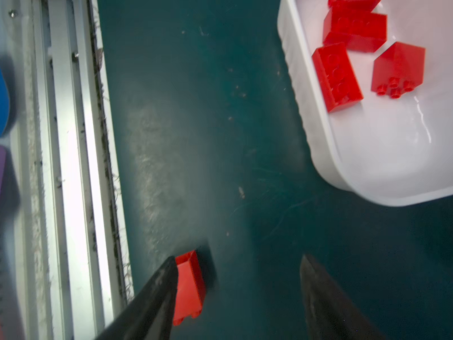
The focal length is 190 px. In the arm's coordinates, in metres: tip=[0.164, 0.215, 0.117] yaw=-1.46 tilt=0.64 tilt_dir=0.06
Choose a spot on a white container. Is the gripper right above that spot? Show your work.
White container: at (418, 148)
Where the gripper would land: (229, 226)
Error right in the image ~ 0.211 m
Error up in the image ~ 0.077 m
Image right, in the arm's axes = (cos(yaw), sin(yaw)) = (cos(-1.46), sin(-1.46)) = (0.111, -0.994)
Image up, in the arm's axes = (-sin(yaw), cos(yaw)) = (0.994, 0.111)
Move = error right * image right + error up * image up = 0.211 * (0.111, -0.994) + 0.077 * (0.994, 0.111) = (0.100, -0.201) m
Goal = tip + move = (0.164, 0.215) + (0.100, -0.201) = (0.264, 0.014) m
Distance to move = sqrt(0.100**2 + (-0.201)**2) = 0.225 m
Lined up (within 0.02 m)? 0.225 >= 0.02, so no
